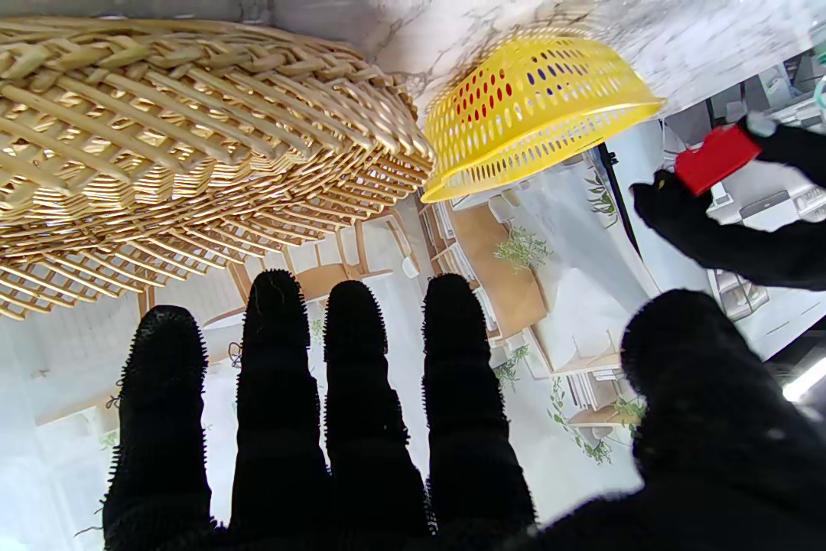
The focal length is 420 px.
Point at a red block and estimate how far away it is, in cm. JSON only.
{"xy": [715, 159], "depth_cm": 23.0}
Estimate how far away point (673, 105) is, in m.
0.68
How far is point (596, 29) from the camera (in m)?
0.30
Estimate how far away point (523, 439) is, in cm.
96.5
